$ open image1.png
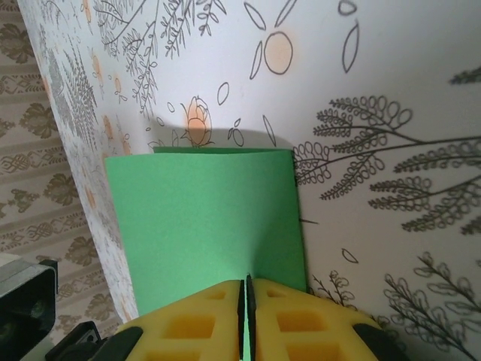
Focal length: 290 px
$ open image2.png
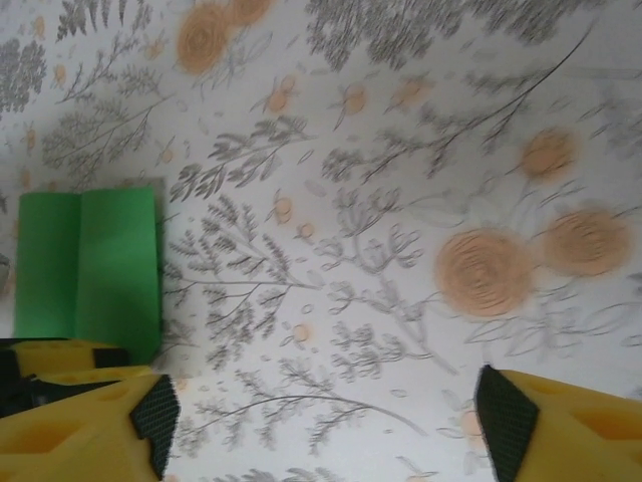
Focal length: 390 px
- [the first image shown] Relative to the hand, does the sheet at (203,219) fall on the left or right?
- Should be left.
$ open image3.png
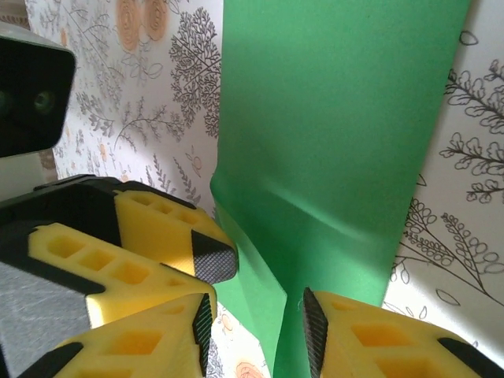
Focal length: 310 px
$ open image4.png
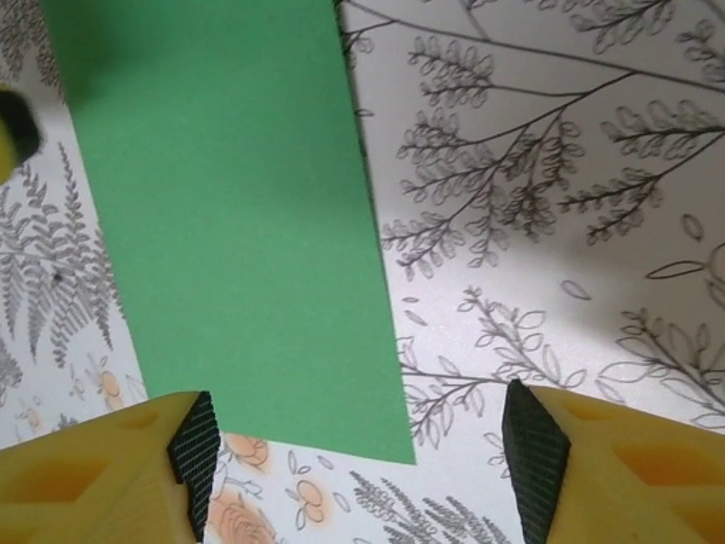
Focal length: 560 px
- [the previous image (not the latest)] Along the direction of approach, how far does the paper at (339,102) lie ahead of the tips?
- About 0.036 m along the axis.
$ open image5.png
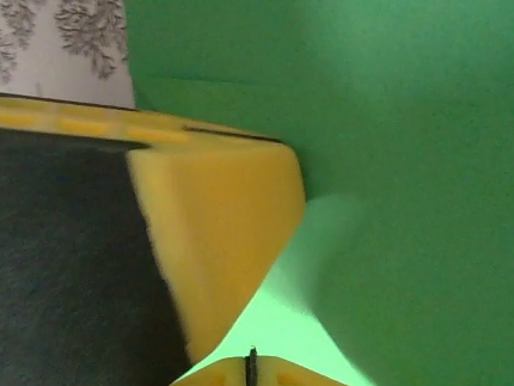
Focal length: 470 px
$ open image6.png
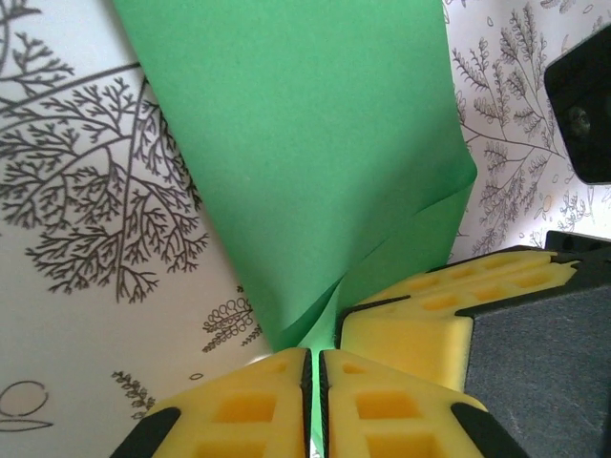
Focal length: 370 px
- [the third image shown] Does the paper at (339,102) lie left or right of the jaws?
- Looks like right.
